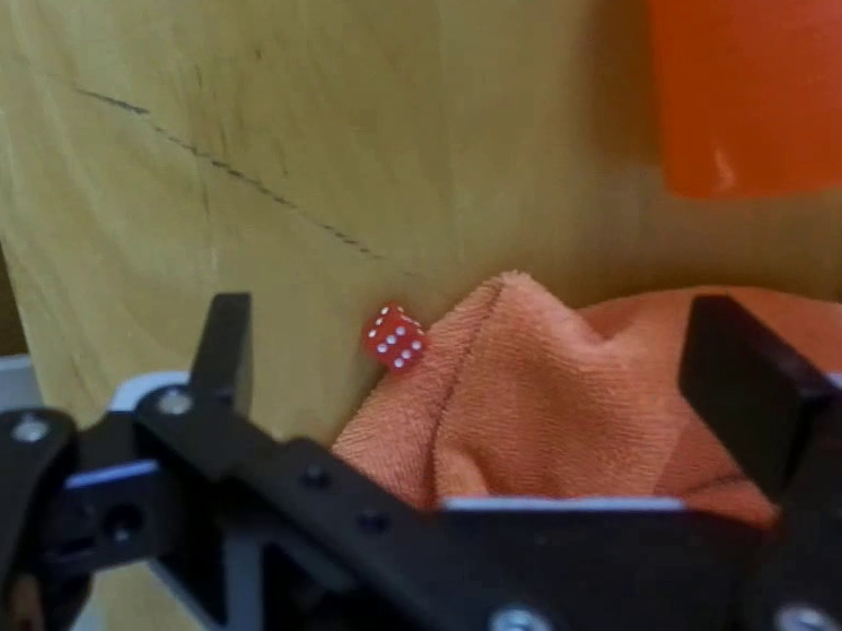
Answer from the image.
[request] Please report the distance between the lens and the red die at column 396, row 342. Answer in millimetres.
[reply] 253 millimetres, roughly.
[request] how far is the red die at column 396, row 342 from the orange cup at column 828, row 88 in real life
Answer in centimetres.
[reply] I get 13.3 centimetres.
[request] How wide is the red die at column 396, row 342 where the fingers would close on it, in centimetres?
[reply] Best guess: 1.9 centimetres.
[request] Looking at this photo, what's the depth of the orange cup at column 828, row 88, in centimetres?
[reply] That's 18.6 centimetres.
